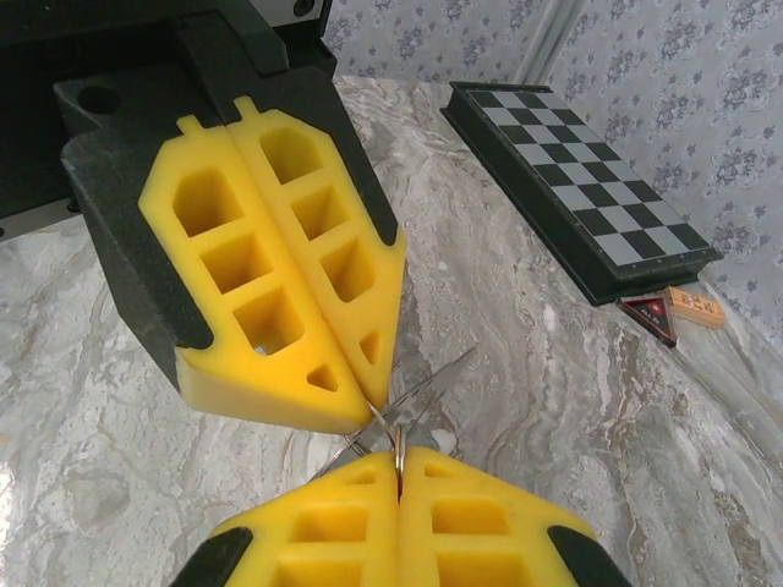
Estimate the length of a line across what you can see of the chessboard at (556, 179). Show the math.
Actual size ≈ 36.5 cm
Opposite edges: (460, 83), (663, 286)
Size in the image = √((663 − 460)² + (286 − 83)²) = 287 px
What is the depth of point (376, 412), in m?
0.095
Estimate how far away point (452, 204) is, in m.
0.534
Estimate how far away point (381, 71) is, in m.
0.740
